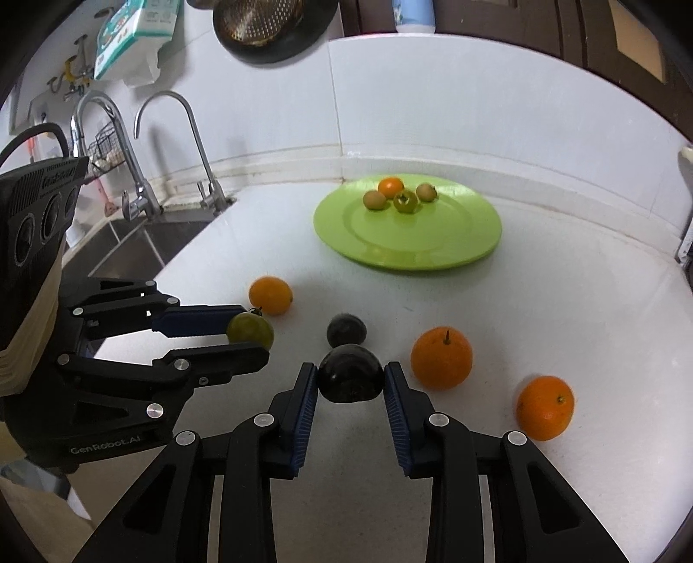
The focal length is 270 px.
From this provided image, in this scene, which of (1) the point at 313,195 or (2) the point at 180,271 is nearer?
(2) the point at 180,271

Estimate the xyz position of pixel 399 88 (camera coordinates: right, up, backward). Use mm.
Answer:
(71, 299, -289)

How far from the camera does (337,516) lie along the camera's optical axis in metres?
0.114

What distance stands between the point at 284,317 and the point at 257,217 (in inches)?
8.39

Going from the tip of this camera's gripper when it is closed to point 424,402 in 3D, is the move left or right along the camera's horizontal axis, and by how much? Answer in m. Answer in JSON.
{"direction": "right", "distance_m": 0.025}

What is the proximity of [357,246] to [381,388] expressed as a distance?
17.4cm

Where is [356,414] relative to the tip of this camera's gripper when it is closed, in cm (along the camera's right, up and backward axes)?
(0.3, -3.8, -3.1)

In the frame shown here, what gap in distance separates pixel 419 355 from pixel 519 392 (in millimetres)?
83

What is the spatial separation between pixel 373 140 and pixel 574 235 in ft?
1.098

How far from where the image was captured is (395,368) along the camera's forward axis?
0.352 ft

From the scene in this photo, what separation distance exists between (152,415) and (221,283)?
21.8cm

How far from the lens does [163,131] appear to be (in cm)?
43.4

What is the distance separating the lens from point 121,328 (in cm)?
11.0

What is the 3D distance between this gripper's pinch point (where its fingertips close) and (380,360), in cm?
6.1

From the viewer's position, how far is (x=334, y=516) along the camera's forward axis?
0.114 meters

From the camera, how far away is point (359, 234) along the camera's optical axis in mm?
289

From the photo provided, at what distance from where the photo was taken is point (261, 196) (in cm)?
42.1

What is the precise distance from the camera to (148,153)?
495 mm

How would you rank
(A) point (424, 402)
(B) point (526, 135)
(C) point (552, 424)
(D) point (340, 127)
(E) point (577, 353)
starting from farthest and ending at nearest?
(D) point (340, 127) > (B) point (526, 135) > (E) point (577, 353) > (C) point (552, 424) > (A) point (424, 402)

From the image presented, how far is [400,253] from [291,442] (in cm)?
21.3

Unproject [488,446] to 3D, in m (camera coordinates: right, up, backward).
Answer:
(0.042, -0.045, -0.064)

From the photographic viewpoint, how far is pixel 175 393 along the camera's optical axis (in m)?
0.086

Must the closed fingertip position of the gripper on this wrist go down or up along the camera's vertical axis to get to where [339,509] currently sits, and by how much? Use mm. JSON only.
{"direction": "down", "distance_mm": 84}

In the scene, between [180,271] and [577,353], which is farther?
[180,271]

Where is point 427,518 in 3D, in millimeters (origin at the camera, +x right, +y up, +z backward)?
(43, -124, -107)

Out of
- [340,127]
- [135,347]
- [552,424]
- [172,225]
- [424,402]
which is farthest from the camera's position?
[172,225]

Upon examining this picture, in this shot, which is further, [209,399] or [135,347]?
[135,347]
